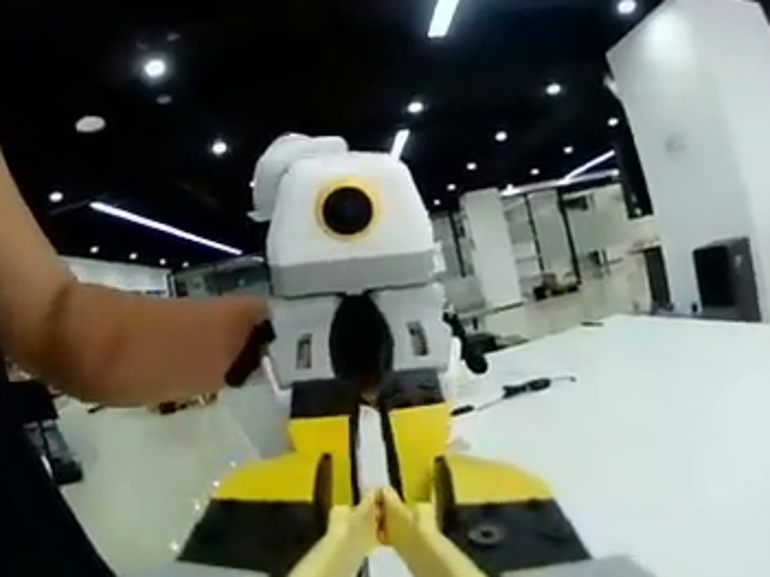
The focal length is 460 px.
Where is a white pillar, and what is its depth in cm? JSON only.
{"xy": [494, 262], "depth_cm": 553.5}
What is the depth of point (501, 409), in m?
1.11
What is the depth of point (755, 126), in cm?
217.7
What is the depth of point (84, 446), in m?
3.70
